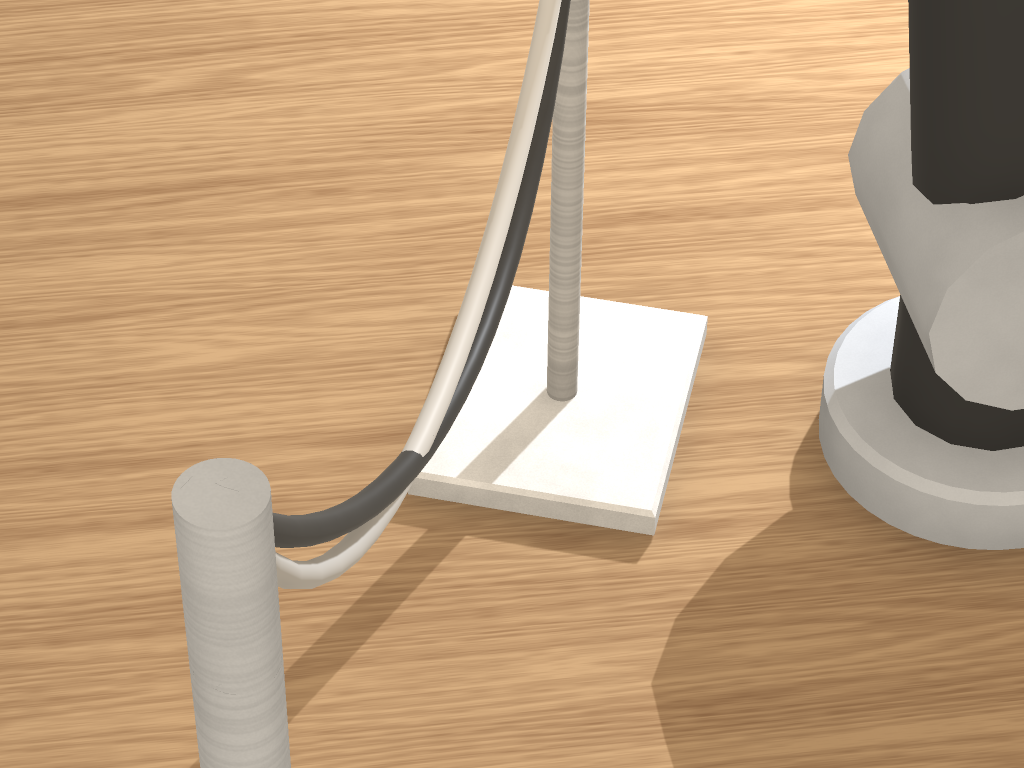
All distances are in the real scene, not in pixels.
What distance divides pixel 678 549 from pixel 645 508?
0.023 meters

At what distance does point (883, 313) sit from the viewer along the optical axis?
50.67 inches

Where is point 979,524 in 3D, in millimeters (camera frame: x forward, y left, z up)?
(1217, -196, -59)

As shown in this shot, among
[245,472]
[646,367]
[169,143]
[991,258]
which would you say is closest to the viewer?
[245,472]

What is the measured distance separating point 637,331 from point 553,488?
10.6 centimetres

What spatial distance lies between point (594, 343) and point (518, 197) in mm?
223

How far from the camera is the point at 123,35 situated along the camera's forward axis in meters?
1.486

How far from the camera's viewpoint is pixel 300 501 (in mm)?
1250

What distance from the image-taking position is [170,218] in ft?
4.538

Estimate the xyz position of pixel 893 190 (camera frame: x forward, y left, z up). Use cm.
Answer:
(117.8, -15.5, 7.8)

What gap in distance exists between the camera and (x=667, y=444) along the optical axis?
125.5 cm

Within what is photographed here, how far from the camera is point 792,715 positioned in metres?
1.167

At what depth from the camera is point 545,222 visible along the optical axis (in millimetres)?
1383

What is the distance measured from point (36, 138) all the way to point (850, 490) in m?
0.450

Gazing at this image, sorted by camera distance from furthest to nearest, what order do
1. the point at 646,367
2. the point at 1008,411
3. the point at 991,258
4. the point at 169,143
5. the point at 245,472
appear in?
the point at 169,143 → the point at 646,367 → the point at 1008,411 → the point at 991,258 → the point at 245,472

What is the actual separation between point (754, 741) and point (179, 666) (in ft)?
0.770

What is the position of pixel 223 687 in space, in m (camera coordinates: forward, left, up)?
(0.743, 0.074, -0.078)

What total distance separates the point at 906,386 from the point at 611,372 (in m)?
0.135

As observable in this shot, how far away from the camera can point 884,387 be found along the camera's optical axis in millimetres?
1253

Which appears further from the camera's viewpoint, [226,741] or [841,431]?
[841,431]

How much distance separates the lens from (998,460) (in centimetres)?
122.2

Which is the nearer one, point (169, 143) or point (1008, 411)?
point (1008, 411)
